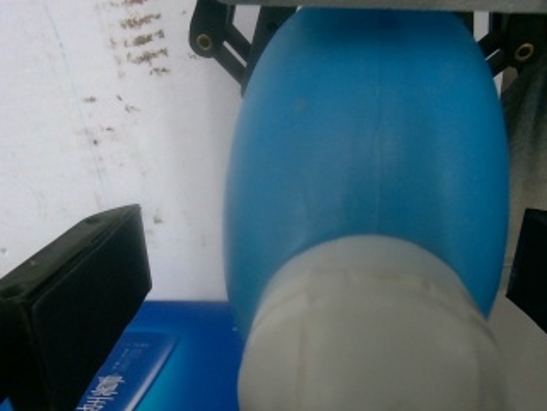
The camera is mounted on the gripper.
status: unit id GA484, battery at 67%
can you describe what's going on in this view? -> a rounded blue container with a whitish cap fills the middle of the view, close to the camera, with black gripper parts around the edges. behind it there's a pale surface with some dark smudges, and a shiny blue item with white writing sits at the lower left.
For this photo, is the point at x=65, y=341 or the point at x=142, y=369 closer to the camera? -> The point at x=65, y=341.
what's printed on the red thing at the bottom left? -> it's actually blue, with some white writing
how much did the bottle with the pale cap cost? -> can't tell that from a photo
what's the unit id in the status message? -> the unit id is GA484.
